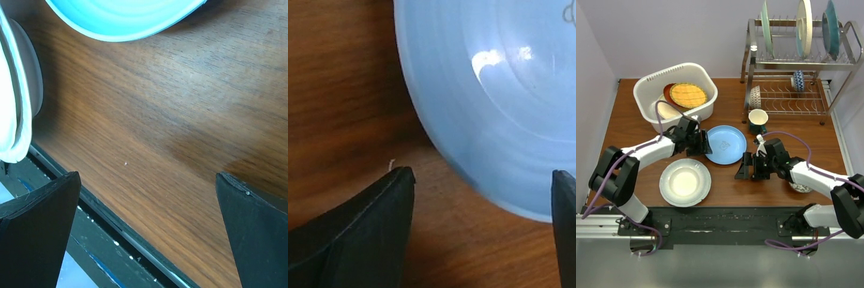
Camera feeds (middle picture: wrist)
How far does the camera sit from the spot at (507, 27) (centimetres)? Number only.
16.3
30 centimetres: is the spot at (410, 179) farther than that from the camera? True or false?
False.
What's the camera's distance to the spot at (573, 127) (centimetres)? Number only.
18.9
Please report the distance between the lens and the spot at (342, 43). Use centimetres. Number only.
15.4
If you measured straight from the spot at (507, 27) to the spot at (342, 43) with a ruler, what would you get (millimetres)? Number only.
63
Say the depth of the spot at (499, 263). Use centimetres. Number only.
22.1
